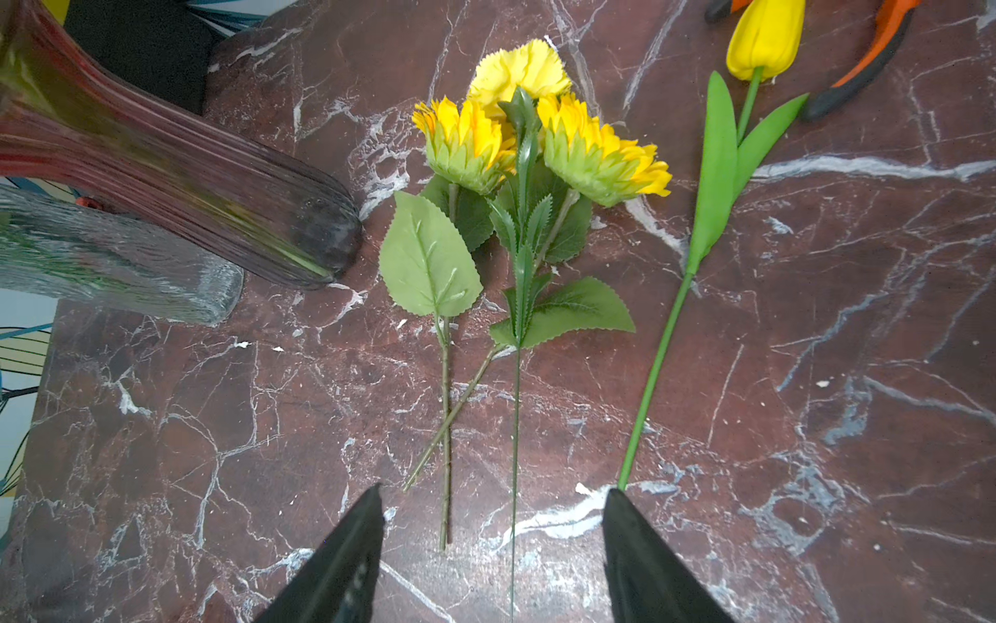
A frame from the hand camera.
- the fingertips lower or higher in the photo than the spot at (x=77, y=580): Higher
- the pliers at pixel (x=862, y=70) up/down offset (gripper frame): Up 11.1 centimetres
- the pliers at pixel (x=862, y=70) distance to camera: 19.8 centimetres
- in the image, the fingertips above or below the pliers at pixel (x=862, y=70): Below
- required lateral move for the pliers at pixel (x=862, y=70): Right
